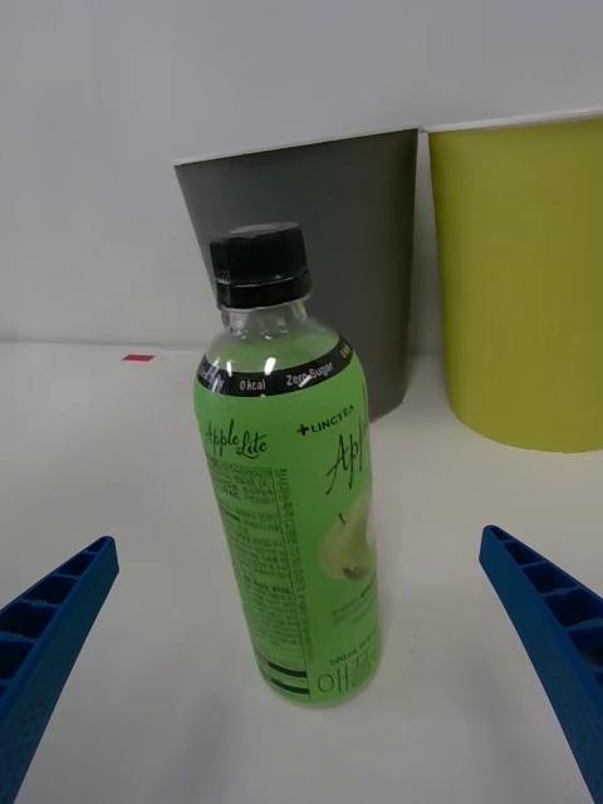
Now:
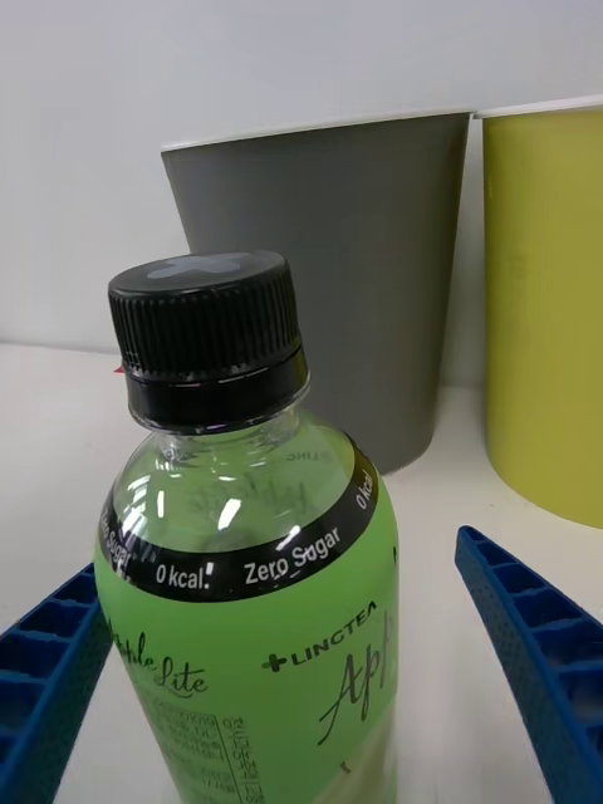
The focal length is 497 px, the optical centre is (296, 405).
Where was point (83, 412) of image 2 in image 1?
[97, 394]
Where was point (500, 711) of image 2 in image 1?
[458, 569]
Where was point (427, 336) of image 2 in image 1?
[394, 306]
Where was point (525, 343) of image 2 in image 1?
[469, 306]
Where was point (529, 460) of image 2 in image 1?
[479, 402]
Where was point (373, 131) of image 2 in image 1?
[344, 145]
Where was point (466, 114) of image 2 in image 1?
[415, 130]
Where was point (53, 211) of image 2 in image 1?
[57, 217]
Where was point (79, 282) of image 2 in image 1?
[82, 281]
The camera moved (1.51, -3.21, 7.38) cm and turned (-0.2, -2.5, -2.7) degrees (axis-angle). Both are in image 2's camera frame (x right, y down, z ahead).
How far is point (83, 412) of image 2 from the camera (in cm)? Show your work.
Same point in image 1: (97, 394)
Lens distortion: small
With the camera's turn undone = (97, 394) rotated by (0.2, 2.5, 2.7) degrees = (122, 384)
Disparity in x = 122 - 83 = 39 px
Pixels from centre = 122 - 296 = -174 px
Depth = (focal length * move right - pixels from centre * move ahead) / disparity = (497 * 1.51 - (-174) * 7.38) / 39 = (750.47 - (-1284.12)) / 39 = 2034.59 / 39 = 52.2 cm
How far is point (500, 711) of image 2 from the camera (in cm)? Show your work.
Same point in image 1: (458, 569)
Lens distortion: small
With the camera's turn undone = (458, 569) rotated by (0.2, 2.5, 2.7) degrees = (474, 578)
Disparity in y = 578 - 711 = -133 px
Pixels from centre = 578 - 405 = 173 px
Depth = (focal length * move down - pixels from centre * move ahead) / disparity = (497 * (-3.21) - 173 * 7.38) / (-133) = (-1595.37 - 1276.74) / (-133) = -2872.11 / (-133) = 21.6 cm
